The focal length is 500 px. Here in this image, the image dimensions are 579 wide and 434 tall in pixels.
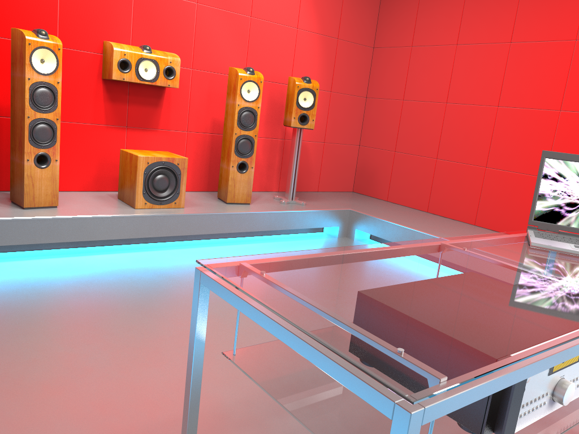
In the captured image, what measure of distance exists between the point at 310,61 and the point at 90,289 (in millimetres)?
3050

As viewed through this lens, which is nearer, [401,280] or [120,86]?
[401,280]

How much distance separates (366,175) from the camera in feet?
17.3

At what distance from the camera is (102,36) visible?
3.56 m

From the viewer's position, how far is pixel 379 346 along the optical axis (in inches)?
27.9

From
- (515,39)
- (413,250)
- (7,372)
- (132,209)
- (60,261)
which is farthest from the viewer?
(515,39)

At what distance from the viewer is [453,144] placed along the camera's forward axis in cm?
442

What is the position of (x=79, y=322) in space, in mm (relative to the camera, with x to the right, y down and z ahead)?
(-915, 462, 2184)

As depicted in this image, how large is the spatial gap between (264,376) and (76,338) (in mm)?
1341

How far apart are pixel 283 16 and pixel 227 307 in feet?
9.55

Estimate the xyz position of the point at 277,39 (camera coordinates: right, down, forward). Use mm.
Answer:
(-102, -1570, 4428)

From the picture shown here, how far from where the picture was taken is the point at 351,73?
5.04 m

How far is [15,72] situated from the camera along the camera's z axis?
115 inches

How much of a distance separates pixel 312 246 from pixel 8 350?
2425 mm

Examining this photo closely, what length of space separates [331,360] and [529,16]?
4.04m

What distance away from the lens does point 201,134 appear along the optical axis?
4.20 metres

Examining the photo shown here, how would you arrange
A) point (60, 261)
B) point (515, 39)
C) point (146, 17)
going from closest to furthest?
point (60, 261), point (146, 17), point (515, 39)

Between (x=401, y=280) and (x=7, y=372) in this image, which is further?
(x=7, y=372)

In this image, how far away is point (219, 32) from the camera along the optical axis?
4.08 metres

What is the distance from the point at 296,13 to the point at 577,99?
2.40 meters

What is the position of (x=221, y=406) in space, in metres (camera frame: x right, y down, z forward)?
(-0.23, 0.64, 1.71)

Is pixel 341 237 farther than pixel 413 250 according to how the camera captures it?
Yes

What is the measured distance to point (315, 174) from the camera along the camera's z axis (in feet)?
16.6
